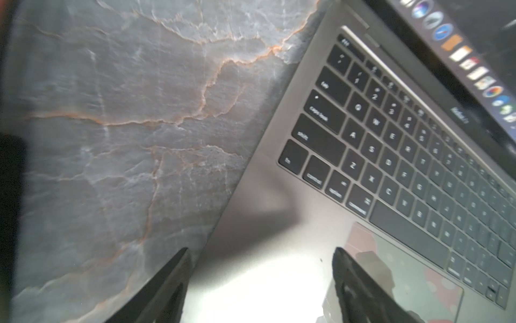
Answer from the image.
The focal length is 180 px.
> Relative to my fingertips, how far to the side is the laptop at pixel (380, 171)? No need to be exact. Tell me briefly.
It comes to 9 cm right.
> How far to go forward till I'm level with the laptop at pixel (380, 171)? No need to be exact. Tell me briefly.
6 cm.
